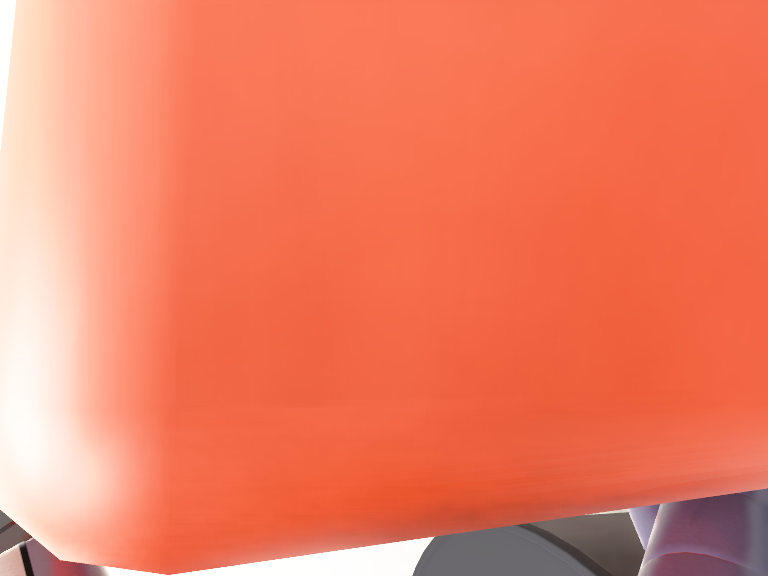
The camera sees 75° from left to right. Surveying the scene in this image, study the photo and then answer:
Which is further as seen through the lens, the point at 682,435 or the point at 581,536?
the point at 581,536

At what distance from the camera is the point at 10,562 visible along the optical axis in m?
0.062

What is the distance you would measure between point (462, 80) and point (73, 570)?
73 millimetres

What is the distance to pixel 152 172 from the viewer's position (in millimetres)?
27

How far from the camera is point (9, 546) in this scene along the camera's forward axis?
0.064 m

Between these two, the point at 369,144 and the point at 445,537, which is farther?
the point at 445,537

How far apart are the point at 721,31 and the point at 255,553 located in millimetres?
57

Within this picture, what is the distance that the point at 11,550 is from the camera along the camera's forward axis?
0.207 feet

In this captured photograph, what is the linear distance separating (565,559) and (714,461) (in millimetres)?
278

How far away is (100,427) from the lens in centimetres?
2.5

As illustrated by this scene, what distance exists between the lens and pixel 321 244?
1.15 inches

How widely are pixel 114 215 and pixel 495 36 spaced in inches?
1.11

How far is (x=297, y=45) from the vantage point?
3.0cm

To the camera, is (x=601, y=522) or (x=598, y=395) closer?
(x=598, y=395)

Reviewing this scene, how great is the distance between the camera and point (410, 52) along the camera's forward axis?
3.3 centimetres

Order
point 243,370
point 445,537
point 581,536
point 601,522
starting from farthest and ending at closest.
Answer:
point 445,537, point 601,522, point 581,536, point 243,370

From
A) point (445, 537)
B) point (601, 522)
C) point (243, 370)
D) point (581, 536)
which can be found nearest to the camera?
point (243, 370)

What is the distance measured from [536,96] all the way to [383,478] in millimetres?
29

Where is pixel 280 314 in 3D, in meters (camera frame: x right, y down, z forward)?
(-0.006, 0.001, 0.028)

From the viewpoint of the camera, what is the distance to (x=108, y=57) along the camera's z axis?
0.090 feet

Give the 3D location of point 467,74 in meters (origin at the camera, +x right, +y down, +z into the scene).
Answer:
(0.006, -0.015, 0.034)

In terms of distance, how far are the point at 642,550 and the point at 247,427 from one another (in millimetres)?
342

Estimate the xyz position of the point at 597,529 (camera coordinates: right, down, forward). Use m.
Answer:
(0.139, 0.157, 0.323)
